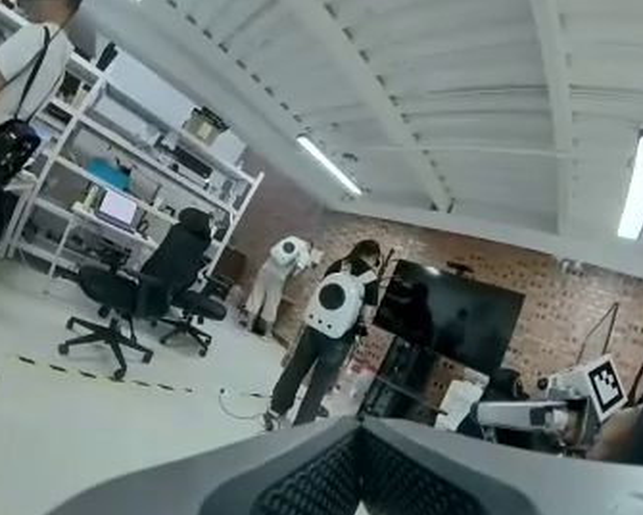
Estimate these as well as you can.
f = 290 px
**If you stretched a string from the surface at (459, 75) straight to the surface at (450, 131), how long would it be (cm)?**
approximately 70cm

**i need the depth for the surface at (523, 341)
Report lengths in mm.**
approximately 2401mm

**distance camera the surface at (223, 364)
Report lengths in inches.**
approximately 102in

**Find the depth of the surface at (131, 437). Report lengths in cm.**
approximately 113cm

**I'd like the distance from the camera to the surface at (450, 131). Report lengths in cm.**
approximately 250cm

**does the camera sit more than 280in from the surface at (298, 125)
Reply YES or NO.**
NO

